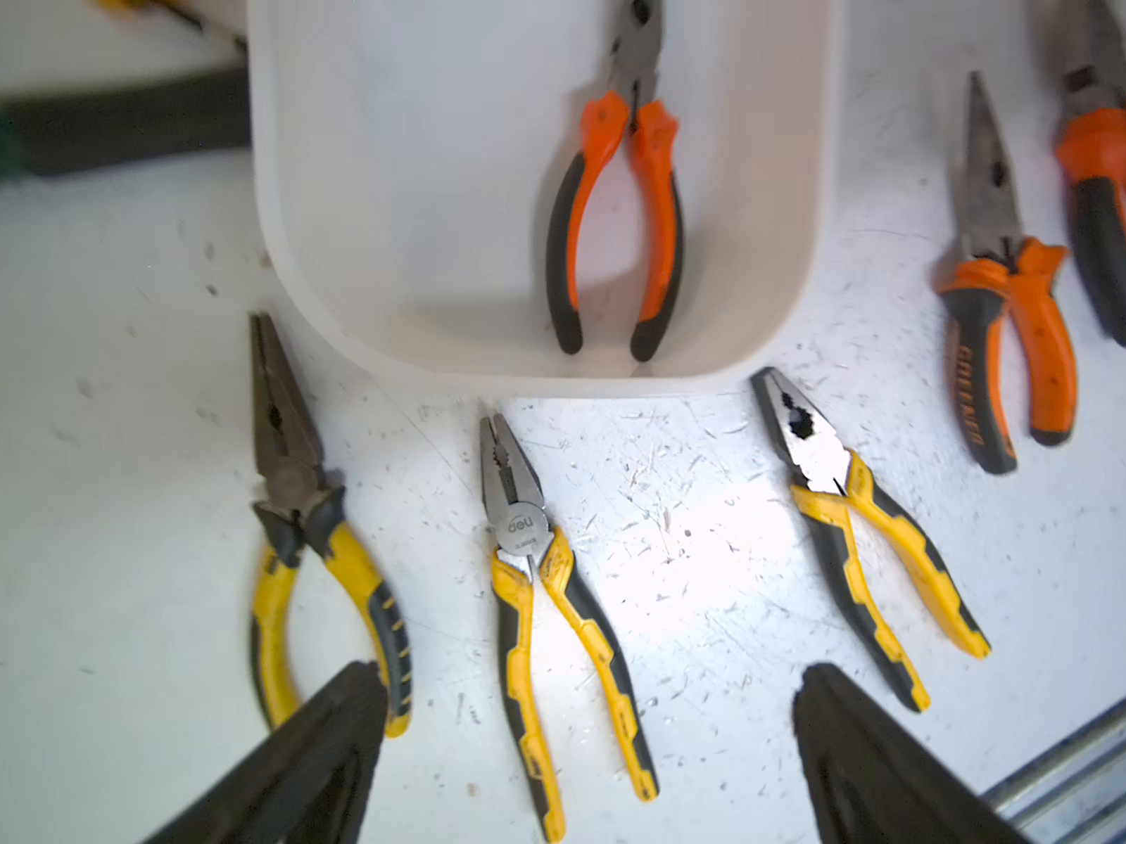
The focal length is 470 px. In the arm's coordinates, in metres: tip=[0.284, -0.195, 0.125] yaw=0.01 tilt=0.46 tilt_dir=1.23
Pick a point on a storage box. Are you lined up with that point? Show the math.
Storage box: at (395, 181)
Spot straight below the gripper: (552, 538)
Error right in the image ~ -0.061 m
Error up in the image ~ 0.134 m
Image right, in the arm's axes = (cos(yaw), sin(yaw)) = (cos(0.01), sin(0.01)) = (1.000, 0.010)
Image up, in the arm's axes = (-sin(yaw), cos(yaw)) = (-0.010, 1.000)
Move = error right * image right + error up * image up = -0.061 * (1.000, 0.010) + 0.134 * (-0.010, 1.000) = (-0.062, 0.133) m
Target = tip + move = (0.284, -0.195) + (-0.062, 0.133) = (0.222, -0.062) m
Length of the move = sqrt((-0.062)**2 + 0.133**2) = 0.147 m
Lined up (within 0.02 m)? 0.147 >= 0.02, so no
